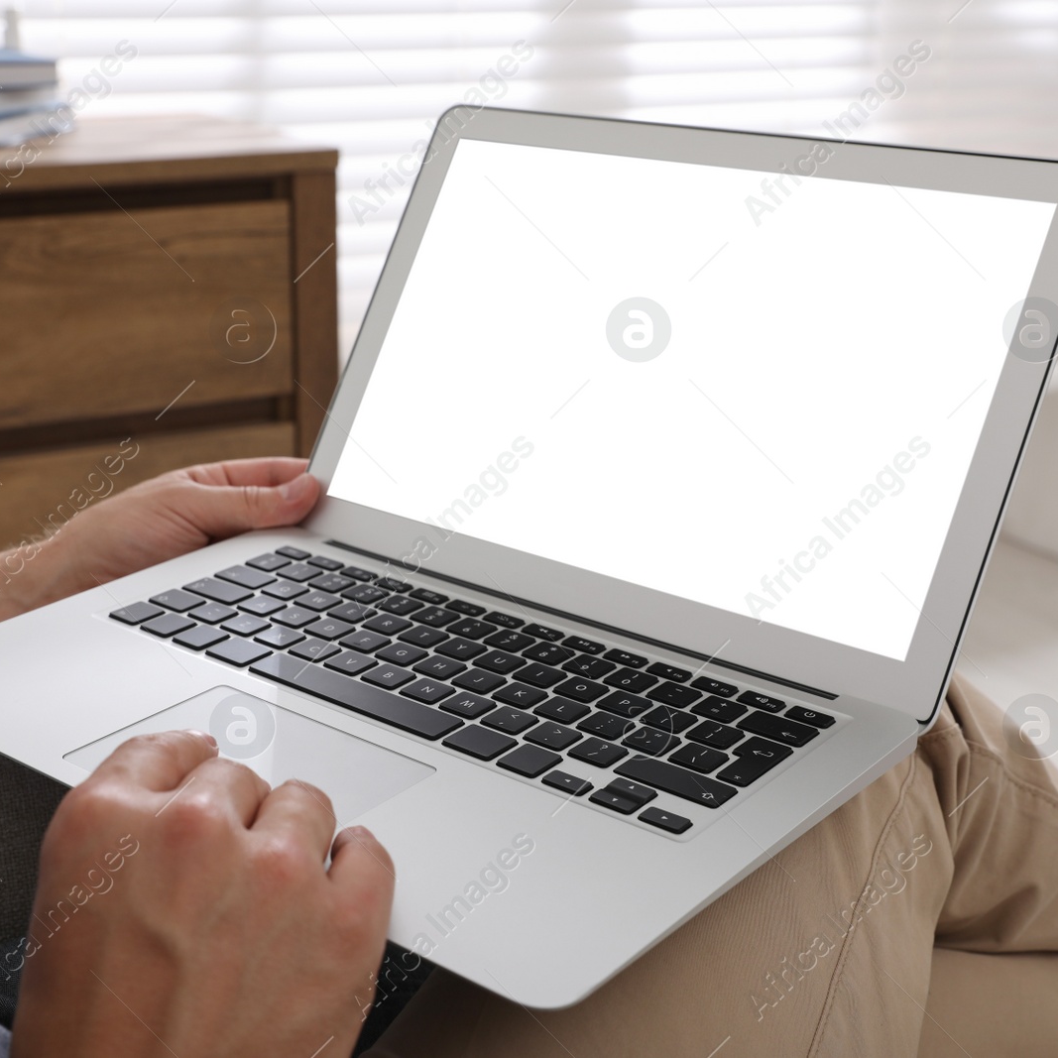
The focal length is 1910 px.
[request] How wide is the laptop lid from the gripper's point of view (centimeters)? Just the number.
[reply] 26.2
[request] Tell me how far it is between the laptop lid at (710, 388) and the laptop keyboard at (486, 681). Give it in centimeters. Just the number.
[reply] 14.3
